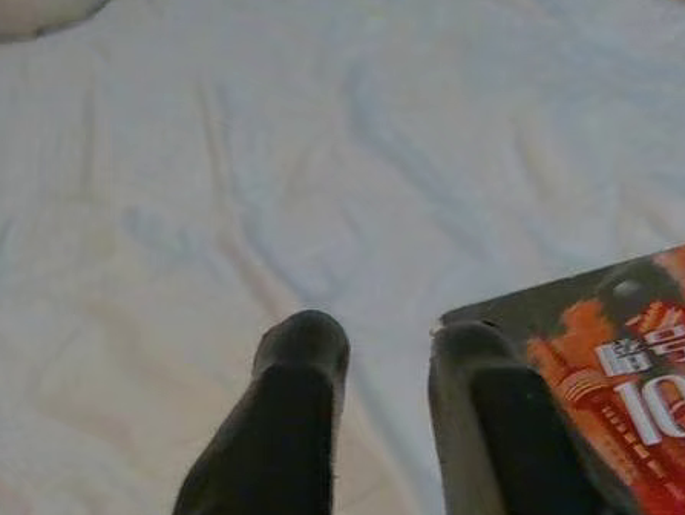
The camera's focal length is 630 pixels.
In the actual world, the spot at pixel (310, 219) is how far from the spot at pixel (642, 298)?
Just about 17.9 centimeters.
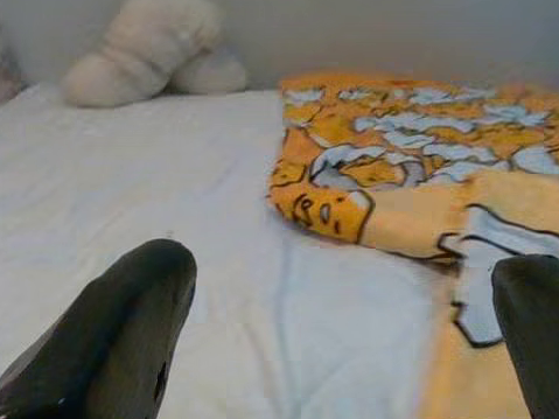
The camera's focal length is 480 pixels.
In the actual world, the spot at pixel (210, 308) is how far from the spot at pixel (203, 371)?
Just about 7.3 centimeters.
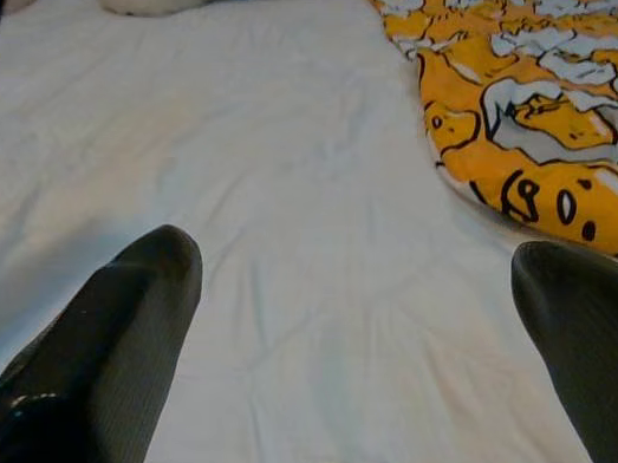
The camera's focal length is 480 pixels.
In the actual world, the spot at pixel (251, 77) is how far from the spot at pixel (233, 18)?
Just about 30.4 centimeters.
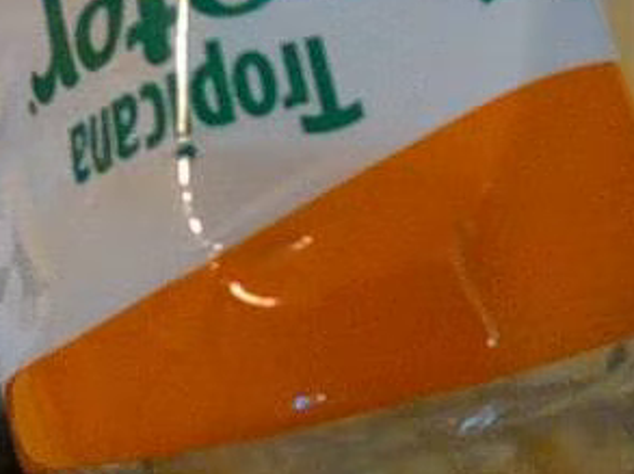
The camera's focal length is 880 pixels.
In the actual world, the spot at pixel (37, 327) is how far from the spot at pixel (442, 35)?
Just about 3.8 centimeters.
